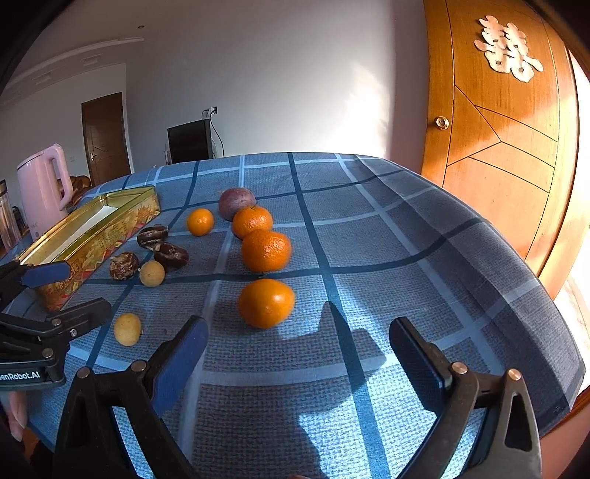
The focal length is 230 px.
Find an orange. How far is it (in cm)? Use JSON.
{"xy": [267, 301], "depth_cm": 14.8}
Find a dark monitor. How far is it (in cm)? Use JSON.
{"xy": [189, 140], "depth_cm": 171.7}
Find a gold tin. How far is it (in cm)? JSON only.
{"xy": [113, 217], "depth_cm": 24.4}
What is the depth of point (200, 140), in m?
1.62
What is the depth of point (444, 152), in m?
0.77
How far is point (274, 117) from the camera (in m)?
1.33
